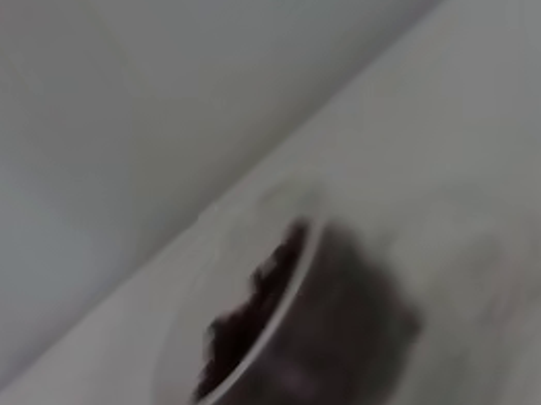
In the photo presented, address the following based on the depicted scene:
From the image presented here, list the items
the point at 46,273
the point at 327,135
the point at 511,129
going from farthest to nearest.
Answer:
the point at 46,273, the point at 327,135, the point at 511,129

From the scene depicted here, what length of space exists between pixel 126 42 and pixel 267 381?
0.355 metres

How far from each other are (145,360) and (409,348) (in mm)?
311

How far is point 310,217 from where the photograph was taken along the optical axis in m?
0.395

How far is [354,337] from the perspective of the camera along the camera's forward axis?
0.359 meters

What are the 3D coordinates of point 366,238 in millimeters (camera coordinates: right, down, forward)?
(39, 15, 513)

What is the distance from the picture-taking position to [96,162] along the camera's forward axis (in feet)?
2.411

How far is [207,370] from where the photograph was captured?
402 mm

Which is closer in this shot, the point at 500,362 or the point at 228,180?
the point at 500,362

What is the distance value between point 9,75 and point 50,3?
0.061 m

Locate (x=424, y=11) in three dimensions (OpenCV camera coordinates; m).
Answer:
(0.075, -0.094, 0.619)

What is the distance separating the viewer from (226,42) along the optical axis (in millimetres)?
656

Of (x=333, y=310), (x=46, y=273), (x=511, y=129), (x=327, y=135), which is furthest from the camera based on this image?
(x=46, y=273)

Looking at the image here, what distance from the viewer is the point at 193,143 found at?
2.329ft

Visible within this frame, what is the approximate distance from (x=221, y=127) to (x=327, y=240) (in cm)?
34.5

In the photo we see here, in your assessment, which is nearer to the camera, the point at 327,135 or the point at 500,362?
the point at 500,362

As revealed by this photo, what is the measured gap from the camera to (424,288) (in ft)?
1.465

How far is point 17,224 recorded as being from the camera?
78.6cm

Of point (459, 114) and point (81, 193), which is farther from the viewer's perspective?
point (81, 193)

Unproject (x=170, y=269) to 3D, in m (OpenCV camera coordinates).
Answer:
(-0.058, 0.039, 0.716)

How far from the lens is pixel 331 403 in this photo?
361 millimetres

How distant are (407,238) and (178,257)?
0.262 meters

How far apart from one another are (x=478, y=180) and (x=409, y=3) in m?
0.184
